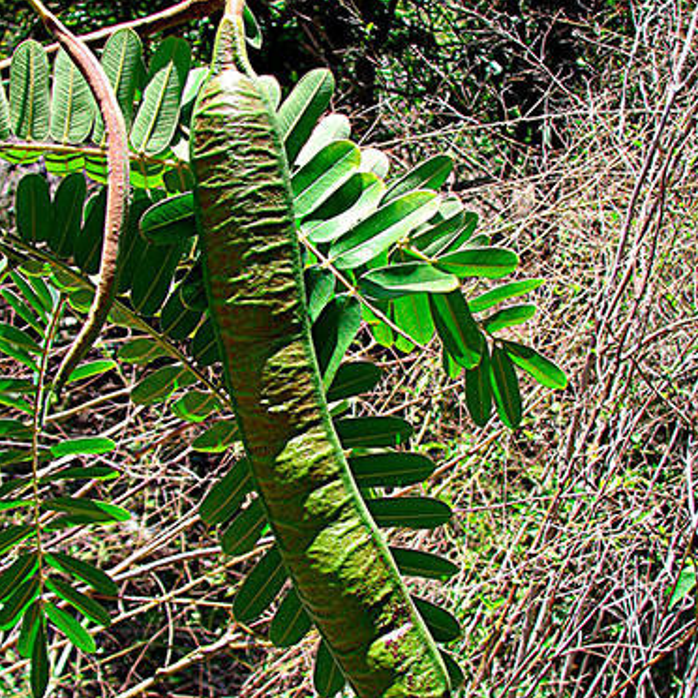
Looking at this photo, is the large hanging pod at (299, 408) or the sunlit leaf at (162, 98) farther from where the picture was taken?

The sunlit leaf

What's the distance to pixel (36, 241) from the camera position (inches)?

23.9in

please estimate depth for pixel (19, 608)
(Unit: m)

0.697m

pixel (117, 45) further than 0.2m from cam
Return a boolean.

True

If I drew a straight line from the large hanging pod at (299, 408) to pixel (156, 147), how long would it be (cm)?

16.1cm

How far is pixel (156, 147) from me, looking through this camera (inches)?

22.6in

